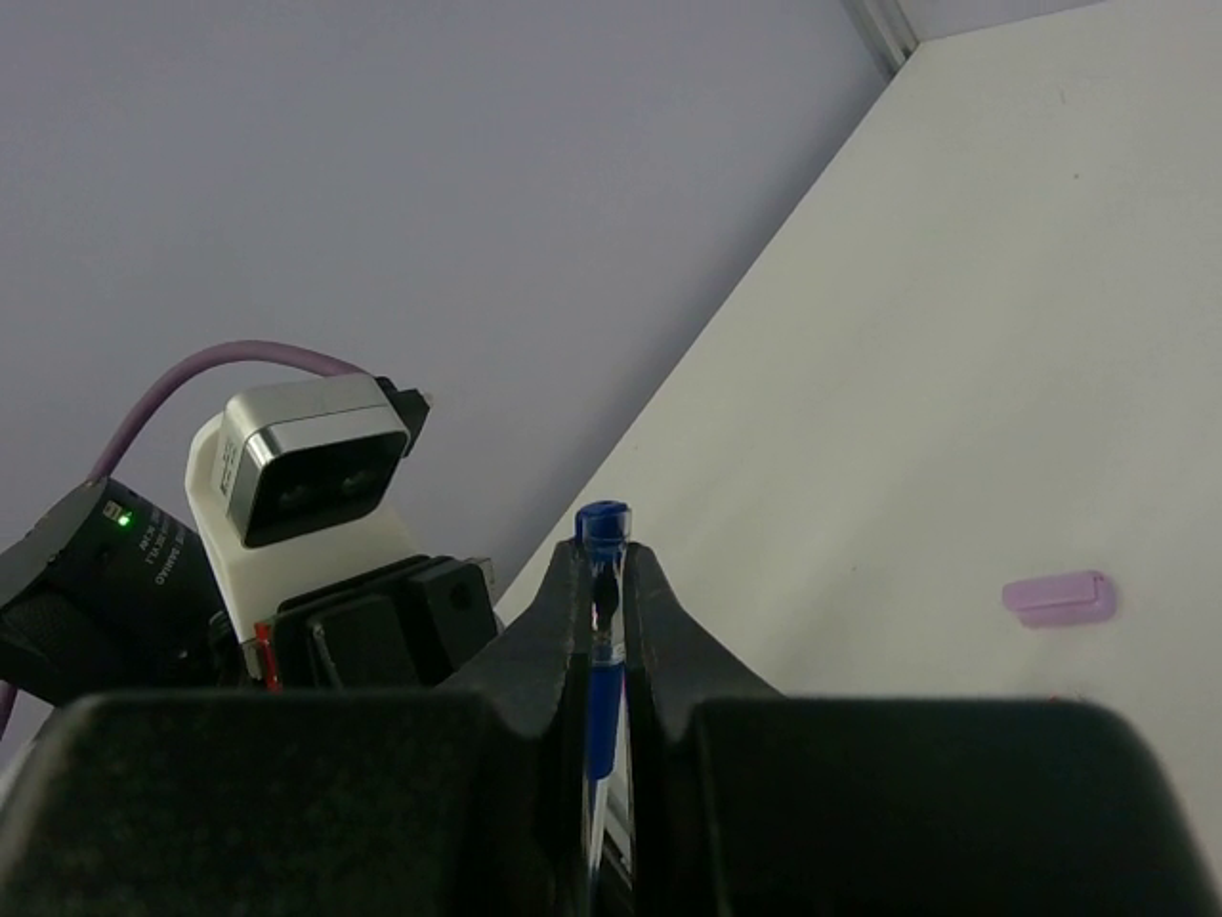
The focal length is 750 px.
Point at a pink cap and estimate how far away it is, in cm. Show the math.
Position in the image: (1056, 598)
Edges: (1057, 575), (1063, 625)
Size in pixels = √((1063 - 1057)² + (625 - 575)²) = 50 px
Real size ≈ 2.3 cm
Depth = focal length · real size / size in pixels = 750 · 2.3 / 50 = 34.5 cm
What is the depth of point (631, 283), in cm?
71.0
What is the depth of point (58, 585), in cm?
21.7
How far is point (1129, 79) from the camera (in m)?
0.53
